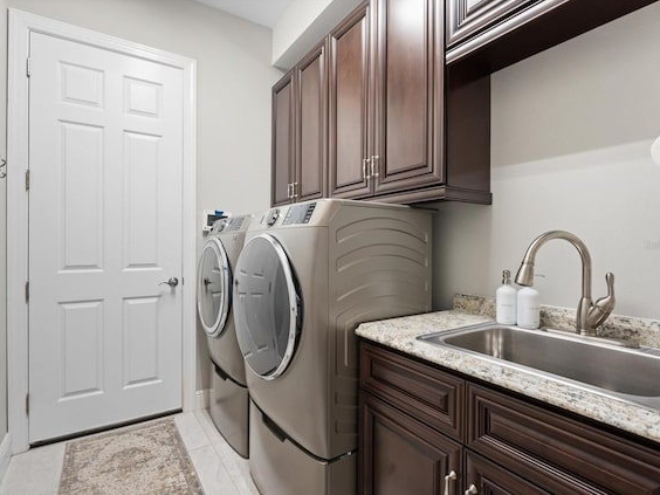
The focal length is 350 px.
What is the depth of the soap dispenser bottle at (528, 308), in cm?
131.1
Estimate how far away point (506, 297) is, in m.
1.378
